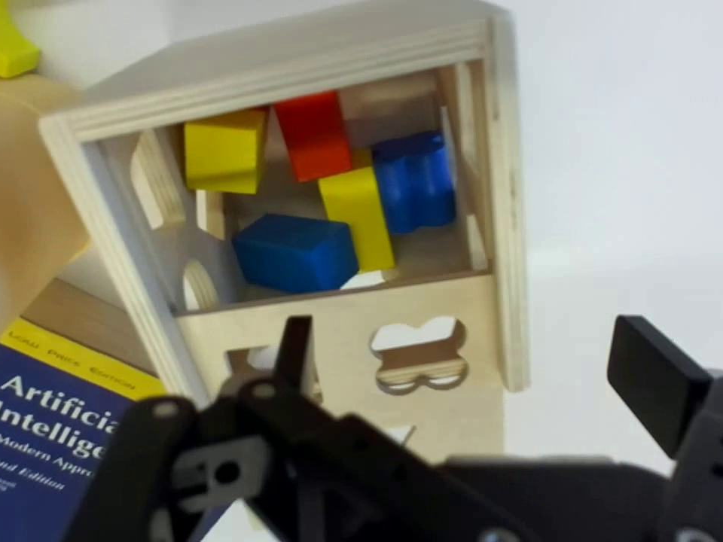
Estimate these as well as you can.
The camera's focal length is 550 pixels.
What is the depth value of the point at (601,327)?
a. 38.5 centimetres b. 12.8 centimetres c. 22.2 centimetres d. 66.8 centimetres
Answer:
a
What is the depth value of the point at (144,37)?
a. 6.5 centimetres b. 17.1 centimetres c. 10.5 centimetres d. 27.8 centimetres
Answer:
d
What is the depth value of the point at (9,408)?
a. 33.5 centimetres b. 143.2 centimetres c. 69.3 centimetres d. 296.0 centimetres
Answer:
a
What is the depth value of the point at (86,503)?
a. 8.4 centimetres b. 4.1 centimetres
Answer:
a
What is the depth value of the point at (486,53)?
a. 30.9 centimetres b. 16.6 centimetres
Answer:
b
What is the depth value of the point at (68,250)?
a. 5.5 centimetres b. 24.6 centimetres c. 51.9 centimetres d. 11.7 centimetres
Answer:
b
